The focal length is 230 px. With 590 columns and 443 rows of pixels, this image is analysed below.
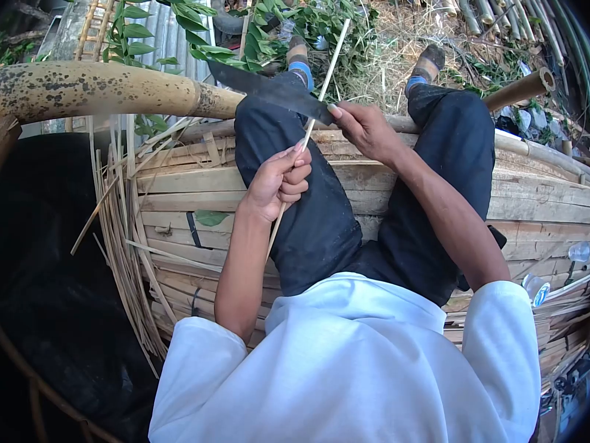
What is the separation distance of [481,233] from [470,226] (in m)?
0.019

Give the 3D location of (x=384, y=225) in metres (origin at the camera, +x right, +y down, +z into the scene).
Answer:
(0.163, 0.007, 0.389)

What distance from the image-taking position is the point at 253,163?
0.366 m

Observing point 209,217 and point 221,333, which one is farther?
point 209,217

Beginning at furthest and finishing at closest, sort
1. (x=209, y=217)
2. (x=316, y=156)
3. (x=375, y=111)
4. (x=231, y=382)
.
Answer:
(x=209, y=217), (x=316, y=156), (x=375, y=111), (x=231, y=382)

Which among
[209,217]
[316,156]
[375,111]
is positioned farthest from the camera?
[209,217]

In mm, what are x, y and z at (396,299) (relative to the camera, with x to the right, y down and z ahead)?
(162, 125, 321)

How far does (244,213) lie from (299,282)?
0.531 feet

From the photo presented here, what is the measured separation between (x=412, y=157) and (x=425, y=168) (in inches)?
1.02

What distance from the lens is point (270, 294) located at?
0.626m

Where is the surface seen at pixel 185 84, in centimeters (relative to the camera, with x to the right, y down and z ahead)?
(-20.1, -25.4, 32.8)

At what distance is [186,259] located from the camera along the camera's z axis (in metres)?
0.624

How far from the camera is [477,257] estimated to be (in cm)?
21.8

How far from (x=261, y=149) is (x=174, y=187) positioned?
1.153 feet

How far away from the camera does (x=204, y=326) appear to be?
288 mm

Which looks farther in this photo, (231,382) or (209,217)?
(209,217)

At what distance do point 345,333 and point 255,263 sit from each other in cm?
17.4

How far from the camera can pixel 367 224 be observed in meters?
0.458

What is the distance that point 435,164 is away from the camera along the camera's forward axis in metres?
0.299

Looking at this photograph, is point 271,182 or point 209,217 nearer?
point 271,182

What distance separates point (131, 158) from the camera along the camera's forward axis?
22.63 inches

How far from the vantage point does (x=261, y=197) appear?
31.3 cm

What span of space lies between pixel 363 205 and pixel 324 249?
126 millimetres
